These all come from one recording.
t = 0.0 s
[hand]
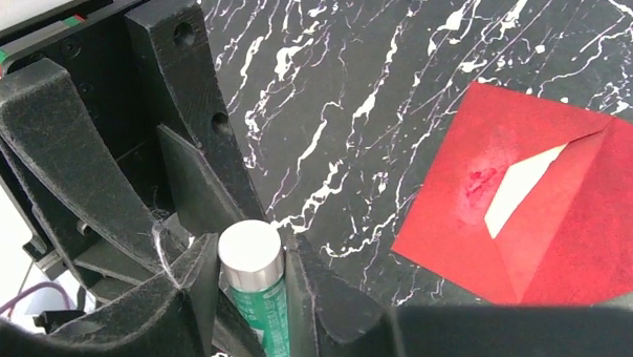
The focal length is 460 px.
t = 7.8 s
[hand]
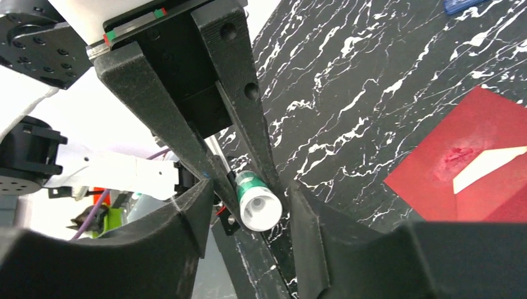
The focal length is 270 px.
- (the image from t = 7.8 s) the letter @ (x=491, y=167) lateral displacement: Right 0.269 metres
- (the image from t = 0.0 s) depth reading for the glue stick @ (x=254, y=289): 0.138 metres
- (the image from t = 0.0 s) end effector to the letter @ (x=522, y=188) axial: 0.146 metres
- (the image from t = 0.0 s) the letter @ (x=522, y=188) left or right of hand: Right
